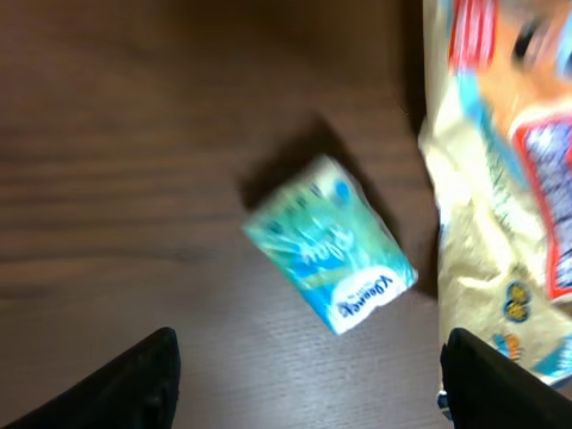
Is the point at <69, 314> further back in the scene than the point at <156, 349>? Yep
Find the depth of the point at <540, 116>. (in inches) 6.4 in
Any idea how far the point at <540, 116> is from the point at <265, 33> (inches)? 5.1 in
Estimate the true distance between the point at <156, 349> and the point at <69, 314>. (in inches) 6.0 in
distance camera the point at <523, 148>
(in inches) 6.5 in
Does the point at <421, 105> fall at a range of less than 10 in from the camera? Yep
Is the point at <265, 33> less than 4.8 in from the camera? Nope
What's the z-distance of the point at <150, 33> from the camera (inches)? 7.0 in
